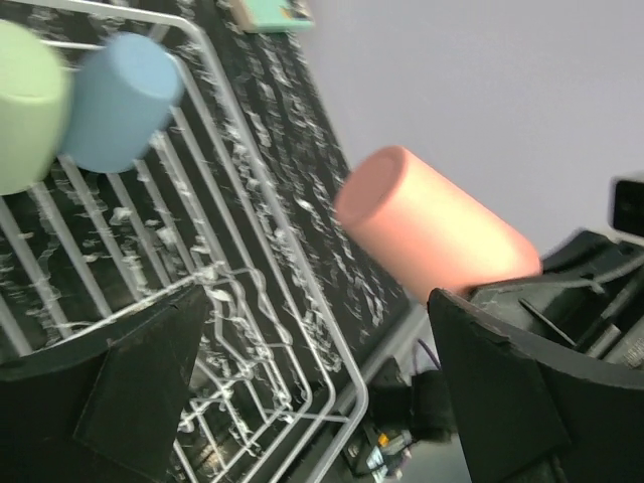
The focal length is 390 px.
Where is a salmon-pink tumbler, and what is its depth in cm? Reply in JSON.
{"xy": [426, 230], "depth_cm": 23.0}
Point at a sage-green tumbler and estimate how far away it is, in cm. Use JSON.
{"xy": [34, 75], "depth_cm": 22.0}
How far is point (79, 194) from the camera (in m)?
0.345
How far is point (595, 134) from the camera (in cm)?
60.7
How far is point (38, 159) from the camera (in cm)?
26.6
